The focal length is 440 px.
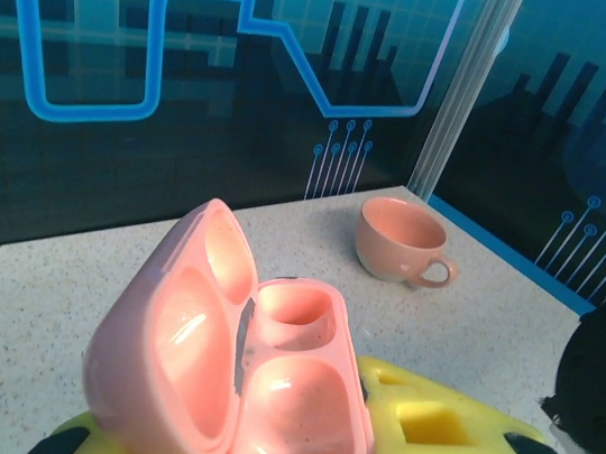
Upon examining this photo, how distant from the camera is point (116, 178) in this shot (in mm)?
510

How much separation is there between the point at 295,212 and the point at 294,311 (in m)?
0.580

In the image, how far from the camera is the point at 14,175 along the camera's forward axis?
0.440 metres

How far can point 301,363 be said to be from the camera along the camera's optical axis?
0.074 meters

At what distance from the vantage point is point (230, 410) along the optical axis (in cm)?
6.5

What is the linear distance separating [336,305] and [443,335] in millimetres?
478

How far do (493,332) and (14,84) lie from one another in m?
0.597

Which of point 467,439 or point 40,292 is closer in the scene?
point 467,439

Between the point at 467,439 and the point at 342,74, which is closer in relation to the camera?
the point at 467,439

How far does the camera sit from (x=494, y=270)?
67.8 centimetres

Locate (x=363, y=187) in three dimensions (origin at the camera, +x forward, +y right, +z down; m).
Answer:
(0.804, 0.109, -0.072)

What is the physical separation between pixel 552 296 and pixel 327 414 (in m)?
0.699

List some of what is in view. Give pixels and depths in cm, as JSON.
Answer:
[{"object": "salmon-pink charging case", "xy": [288, 402], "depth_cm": 7.1}]

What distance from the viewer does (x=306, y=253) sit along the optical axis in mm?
596

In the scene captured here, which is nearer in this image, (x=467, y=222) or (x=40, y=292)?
(x=40, y=292)

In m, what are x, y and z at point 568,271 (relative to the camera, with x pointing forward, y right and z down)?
(0.702, 0.420, 0.071)

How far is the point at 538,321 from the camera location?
59.9cm

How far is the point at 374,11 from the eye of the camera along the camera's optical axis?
59.2 centimetres
